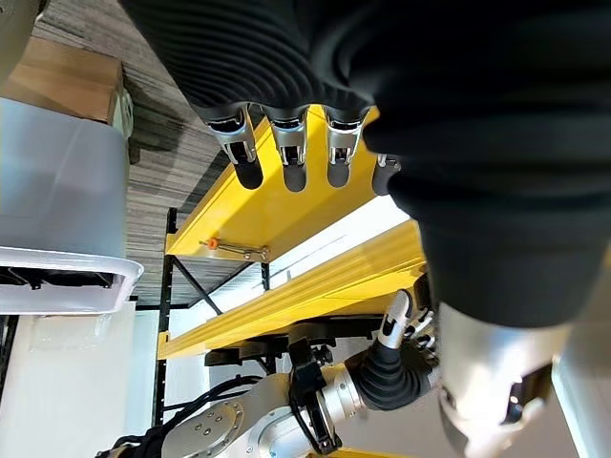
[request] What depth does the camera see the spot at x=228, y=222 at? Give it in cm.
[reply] ~85.7 centimetres
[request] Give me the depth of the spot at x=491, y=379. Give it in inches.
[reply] ~4.3 inches
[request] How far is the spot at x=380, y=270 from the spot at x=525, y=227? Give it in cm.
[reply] ~23.7 centimetres
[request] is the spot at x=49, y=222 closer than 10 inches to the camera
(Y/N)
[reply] N
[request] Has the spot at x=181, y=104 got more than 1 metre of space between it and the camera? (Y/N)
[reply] N
